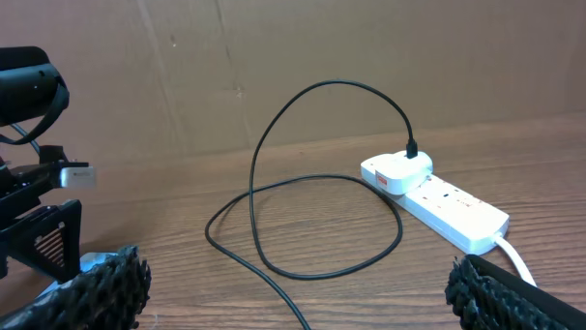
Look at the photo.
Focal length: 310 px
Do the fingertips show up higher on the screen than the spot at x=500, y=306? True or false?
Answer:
True.
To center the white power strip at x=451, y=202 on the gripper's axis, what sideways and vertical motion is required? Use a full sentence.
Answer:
Aligning the claw with the white power strip at x=451, y=202 in the gripper's own frame takes 6.4in right and 5.0in down.
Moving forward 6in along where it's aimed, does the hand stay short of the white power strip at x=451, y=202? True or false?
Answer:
True.
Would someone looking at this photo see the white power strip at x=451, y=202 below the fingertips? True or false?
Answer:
False.
